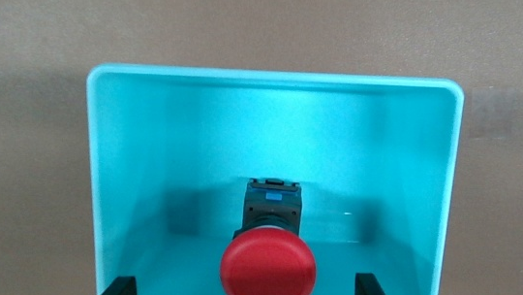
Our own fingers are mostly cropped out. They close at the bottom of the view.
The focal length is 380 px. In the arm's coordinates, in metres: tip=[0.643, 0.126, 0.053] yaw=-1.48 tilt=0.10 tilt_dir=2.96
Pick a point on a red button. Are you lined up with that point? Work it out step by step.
Red button: at (268, 274)
Where the gripper would land: (247, 284)
Offset right in the picture ~ 0.010 m
Offset up in the picture ~ 0.009 m
Picture right, in the arm's axes = (cos(yaw), sin(yaw)) = (cos(-1.48), sin(-1.48)) = (0.091, -0.996)
Picture up, in the arm's axes = (-sin(yaw), cos(yaw)) = (0.996, 0.091)
Move = offset right * picture right + offset up * picture up = 0.010 * (0.091, -0.996) + 0.009 * (0.996, 0.091) = (0.010, -0.009) m
Target = tip + move = (0.643, 0.126) + (0.010, -0.009) = (0.653, 0.117) m
Distance to move = sqrt(0.010**2 + (-0.009)**2) = 0.013 m
Lined up (within 0.02 m)? 0.013 < 0.02, so yes
